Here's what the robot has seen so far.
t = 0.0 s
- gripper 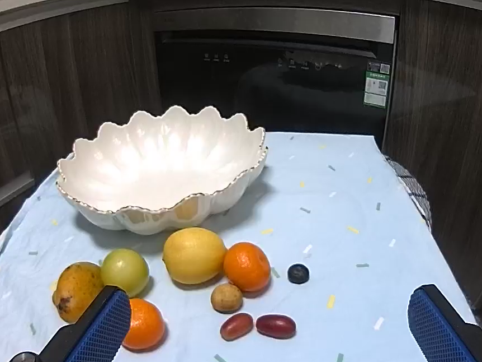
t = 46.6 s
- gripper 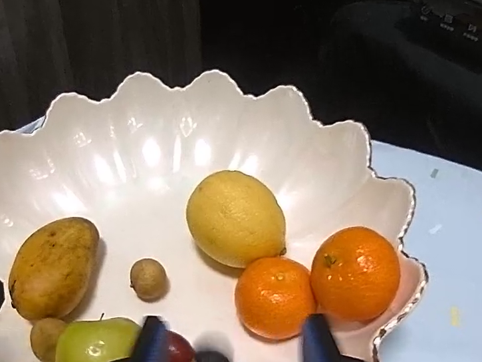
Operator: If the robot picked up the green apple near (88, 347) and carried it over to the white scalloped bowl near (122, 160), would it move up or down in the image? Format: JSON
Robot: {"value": "up"}
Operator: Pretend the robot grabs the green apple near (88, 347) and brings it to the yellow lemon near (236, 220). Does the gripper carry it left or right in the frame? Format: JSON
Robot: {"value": "right"}
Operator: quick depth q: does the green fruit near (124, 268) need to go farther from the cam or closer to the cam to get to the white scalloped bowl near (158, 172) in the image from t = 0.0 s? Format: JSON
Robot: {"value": "farther"}
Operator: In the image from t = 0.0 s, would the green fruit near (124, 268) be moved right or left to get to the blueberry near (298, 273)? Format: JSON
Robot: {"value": "right"}
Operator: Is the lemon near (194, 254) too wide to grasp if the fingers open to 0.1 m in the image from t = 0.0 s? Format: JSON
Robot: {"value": false}
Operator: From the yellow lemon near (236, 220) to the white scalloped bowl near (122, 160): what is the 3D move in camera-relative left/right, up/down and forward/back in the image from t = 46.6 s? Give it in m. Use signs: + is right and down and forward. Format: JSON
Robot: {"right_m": -0.086, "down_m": -0.045, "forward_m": 0.081}
